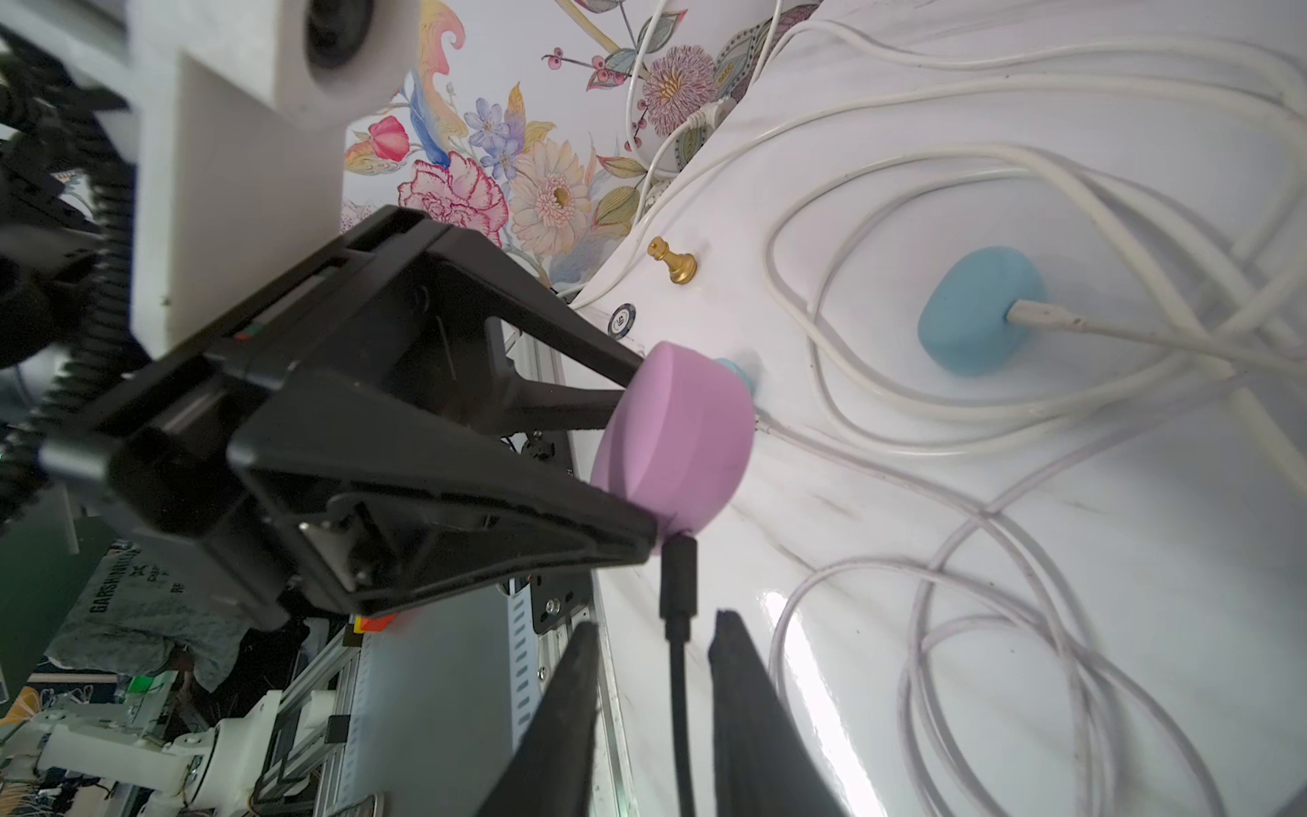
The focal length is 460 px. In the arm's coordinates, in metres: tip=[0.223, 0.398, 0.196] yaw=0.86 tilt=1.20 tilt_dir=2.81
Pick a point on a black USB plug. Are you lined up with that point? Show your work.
Black USB plug: pixel (679, 573)
Going straight down, the gripper lands at: (912, 691)
Gap right in the picture ≈ 0.012 m (measured in the arm's xy plane; from this camera angle, the point appears left of the landing spot)
Gap up in the picture ≈ 0.013 m
Picture right, in the arm's axes = (cos(yaw), sin(yaw)) = (cos(0.86), sin(0.86)) = (0.652, 0.758)
Picture up, in the arm's axes = (-sin(yaw), cos(yaw)) = (-0.758, 0.652)
Move = gap right × picture right + gap up × picture up = 0.012 × (0.652, 0.758) + 0.013 × (-0.758, 0.652) = (-0.002, 0.018) m
Goal = tip + move = (0.223, 0.398) + (-0.002, 0.018) = (0.221, 0.416) m
Distance to move = √((-0.002)² + 0.018²) = 0.018 m
Lined up (within 0.02 m)? 0.018 < 0.02, so yes
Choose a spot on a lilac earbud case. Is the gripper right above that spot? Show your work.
Lilac earbud case: pixel (672, 447)
Going straight down, the gripper lands at: (912, 691)
Gap right in the picture ≈ 0.022 m (measured in the arm's xy plane; from this camera angle, the point appears left of the landing spot)
Gap up in the picture ≈ 0.031 m
Picture right, in the arm's axes = (cos(yaw), sin(yaw)) = (cos(0.86), sin(0.86)) = (0.652, 0.758)
Picture up, in the arm's axes = (-sin(yaw), cos(yaw)) = (-0.758, 0.652)
Move = gap right × picture right + gap up × picture up = 0.022 × (0.652, 0.758) + 0.031 × (-0.758, 0.652) = (-0.009, 0.037) m
Goal = tip + move = (0.223, 0.398) + (-0.009, 0.037) = (0.214, 0.435) m
Distance to move = √((-0.009)² + 0.037²) = 0.038 m
Lined up (within 0.02 m)? 0.038 ≥ 0.02, so no
